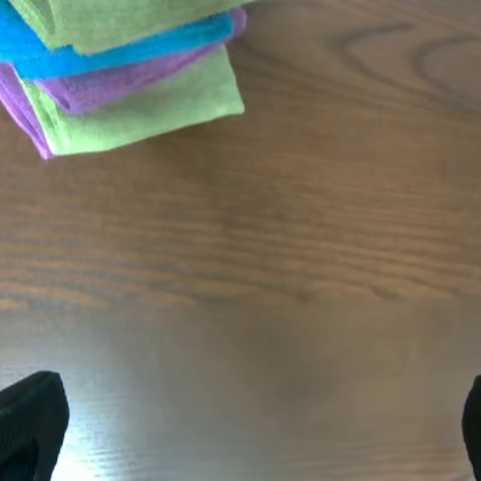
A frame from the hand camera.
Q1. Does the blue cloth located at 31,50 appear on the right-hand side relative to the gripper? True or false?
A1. False.

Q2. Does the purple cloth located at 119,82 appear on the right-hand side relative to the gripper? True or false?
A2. False.

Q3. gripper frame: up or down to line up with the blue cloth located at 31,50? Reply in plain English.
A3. In the gripper's frame, pointing straight at the blue cloth located at 31,50 requires the gripper to move up.

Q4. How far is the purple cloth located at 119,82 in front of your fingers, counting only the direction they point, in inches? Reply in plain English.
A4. The forward offset of the purple cloth located at 119,82 from the gripper's fingertips along the gripper's pointing direction is 9.3 inches.

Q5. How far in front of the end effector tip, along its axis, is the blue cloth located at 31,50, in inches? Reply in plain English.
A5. Depth-wise, along the approach, the blue cloth located at 31,50 lies in front of the fingers by 8.0 inches.

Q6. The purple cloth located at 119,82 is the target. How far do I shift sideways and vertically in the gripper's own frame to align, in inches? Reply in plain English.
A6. The sideways and vertical offset from the gripper's axis to the purple cloth located at 119,82 is 3.7 inches to the left and 1.6 inches up.

